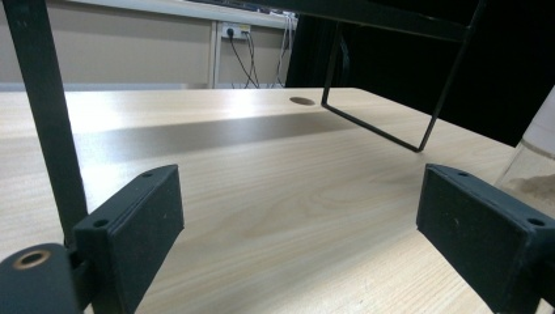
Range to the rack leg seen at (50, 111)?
About 13.8cm.
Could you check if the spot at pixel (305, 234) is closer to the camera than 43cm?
Yes.
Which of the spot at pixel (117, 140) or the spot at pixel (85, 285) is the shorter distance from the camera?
The spot at pixel (85, 285).
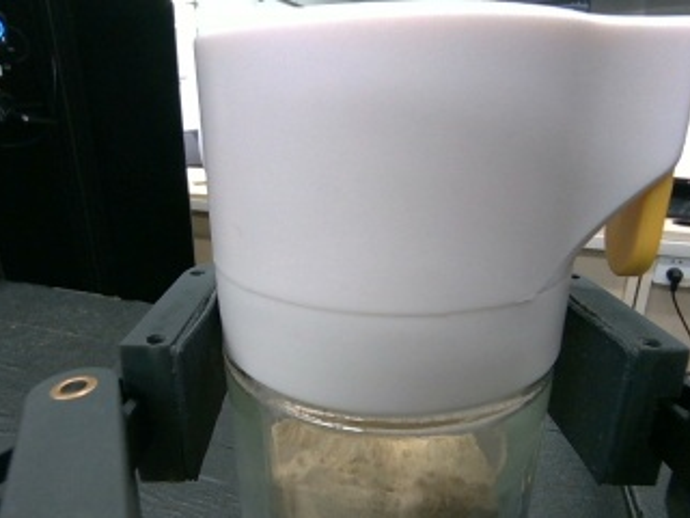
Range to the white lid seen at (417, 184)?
About 4.9cm.
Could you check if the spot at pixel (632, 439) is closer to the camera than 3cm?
No.
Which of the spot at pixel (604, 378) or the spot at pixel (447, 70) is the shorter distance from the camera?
The spot at pixel (447, 70).
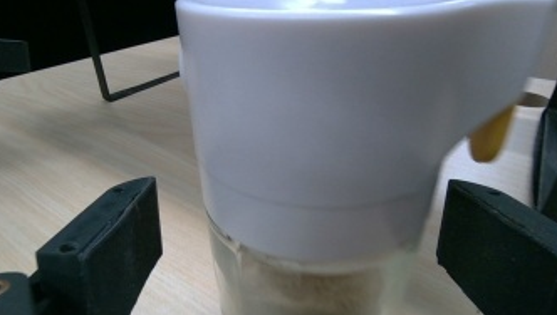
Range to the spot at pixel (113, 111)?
About 31.9cm.
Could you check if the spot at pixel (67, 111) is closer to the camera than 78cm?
Yes.
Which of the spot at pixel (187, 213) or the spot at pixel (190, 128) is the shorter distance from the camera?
The spot at pixel (187, 213).
